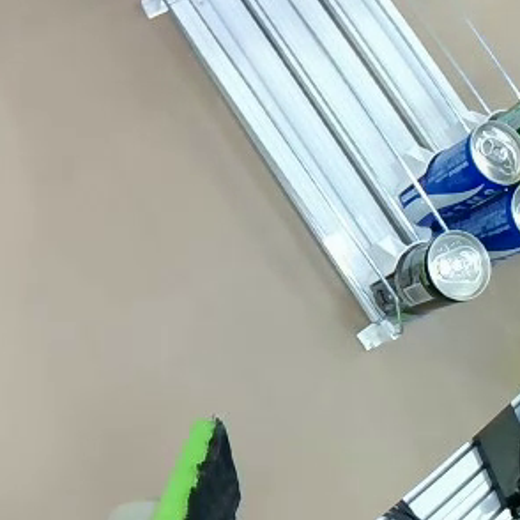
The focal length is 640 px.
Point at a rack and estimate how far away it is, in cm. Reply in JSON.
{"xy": [345, 103], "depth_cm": 59.5}
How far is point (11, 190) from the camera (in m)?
0.474
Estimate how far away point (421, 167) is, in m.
0.606
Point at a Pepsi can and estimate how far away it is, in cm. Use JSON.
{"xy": [483, 165], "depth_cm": 46.8}
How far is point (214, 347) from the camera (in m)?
0.510
